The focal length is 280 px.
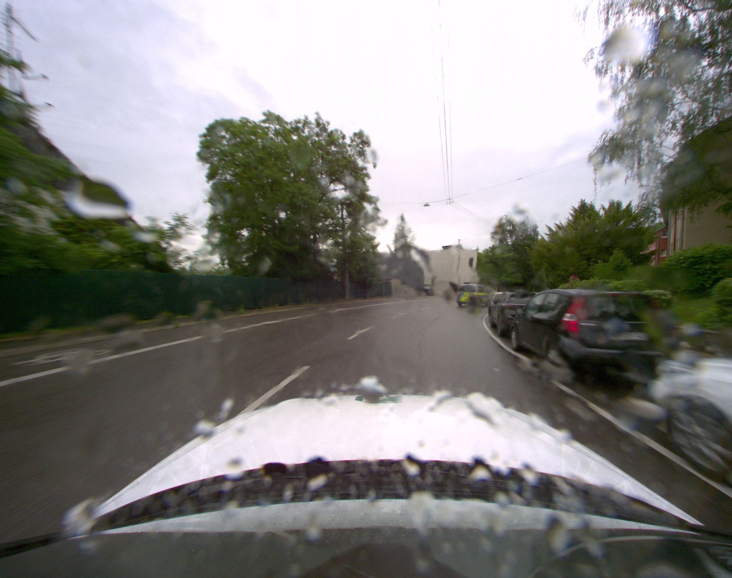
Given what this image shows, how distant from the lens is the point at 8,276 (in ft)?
23.6

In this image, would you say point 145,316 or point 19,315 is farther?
point 145,316

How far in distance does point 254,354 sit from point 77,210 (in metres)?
10.2

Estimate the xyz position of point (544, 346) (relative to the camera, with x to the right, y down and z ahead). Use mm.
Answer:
(3397, 1087, 5279)

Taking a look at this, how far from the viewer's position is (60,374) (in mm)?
4973

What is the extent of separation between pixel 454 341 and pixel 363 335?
9.07 feet

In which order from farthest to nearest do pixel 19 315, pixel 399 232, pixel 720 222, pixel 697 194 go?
pixel 399 232 → pixel 720 222 → pixel 697 194 → pixel 19 315

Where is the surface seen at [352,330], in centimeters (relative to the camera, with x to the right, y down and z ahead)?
(-48, 144, 1007)

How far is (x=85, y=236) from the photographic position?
35.5ft

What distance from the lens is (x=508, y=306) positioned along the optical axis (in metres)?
8.95

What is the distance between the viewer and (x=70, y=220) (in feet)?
34.7

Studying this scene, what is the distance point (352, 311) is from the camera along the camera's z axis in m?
17.2

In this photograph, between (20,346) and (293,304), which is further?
(293,304)

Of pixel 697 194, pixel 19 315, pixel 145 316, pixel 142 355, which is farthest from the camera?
pixel 697 194

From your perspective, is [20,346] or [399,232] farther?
[399,232]

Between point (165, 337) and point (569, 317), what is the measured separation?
9.77 metres

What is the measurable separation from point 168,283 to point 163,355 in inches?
255

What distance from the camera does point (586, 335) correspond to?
174 inches

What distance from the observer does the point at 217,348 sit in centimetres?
694

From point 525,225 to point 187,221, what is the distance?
58674 mm

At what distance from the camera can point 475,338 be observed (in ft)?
28.6

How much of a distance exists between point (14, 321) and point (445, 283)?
45.5 meters

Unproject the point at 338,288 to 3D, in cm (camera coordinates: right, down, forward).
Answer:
(-236, -3, 2476)
